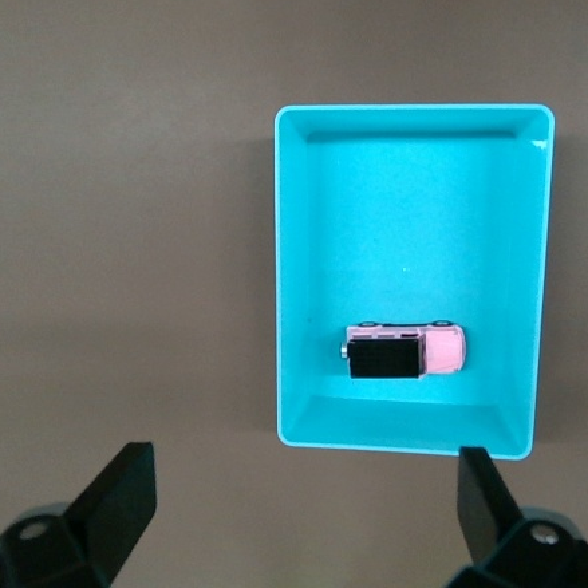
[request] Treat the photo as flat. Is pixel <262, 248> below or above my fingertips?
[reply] Above.
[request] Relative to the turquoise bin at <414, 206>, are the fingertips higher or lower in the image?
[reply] Lower.
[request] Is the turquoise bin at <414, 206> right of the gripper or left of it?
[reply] Right.
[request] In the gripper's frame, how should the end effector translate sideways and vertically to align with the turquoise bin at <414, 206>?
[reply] Right by 8.9 cm, then up by 8.0 cm.
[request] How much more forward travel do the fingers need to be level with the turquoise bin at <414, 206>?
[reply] 40.5 cm.
